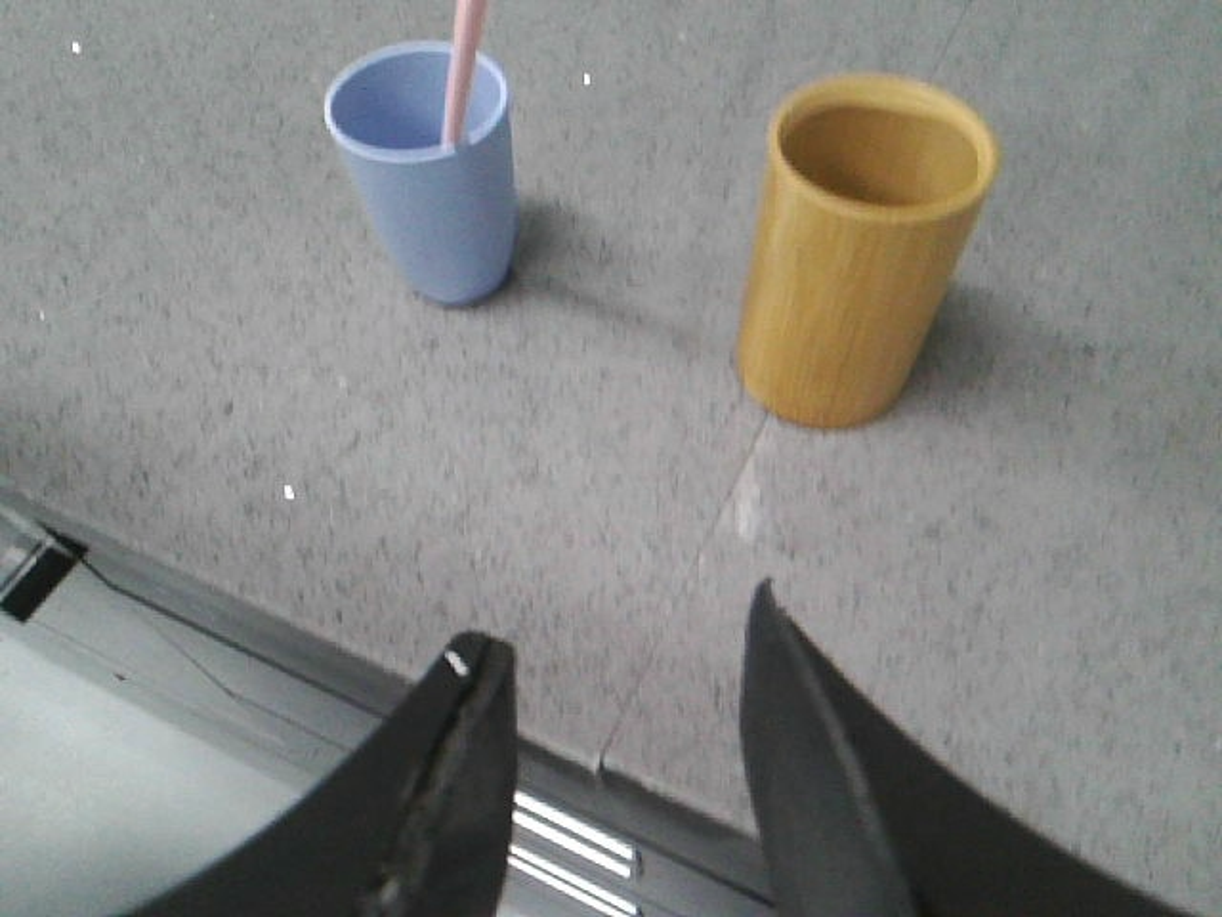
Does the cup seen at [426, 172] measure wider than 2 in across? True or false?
True

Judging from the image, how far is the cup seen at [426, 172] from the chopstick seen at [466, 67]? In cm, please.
Roughly 5.6 cm.

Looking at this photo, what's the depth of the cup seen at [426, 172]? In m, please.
0.388 m from the camera.

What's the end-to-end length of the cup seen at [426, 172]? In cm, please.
My estimate is 11.7 cm.

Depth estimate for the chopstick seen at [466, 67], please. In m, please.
0.343 m.

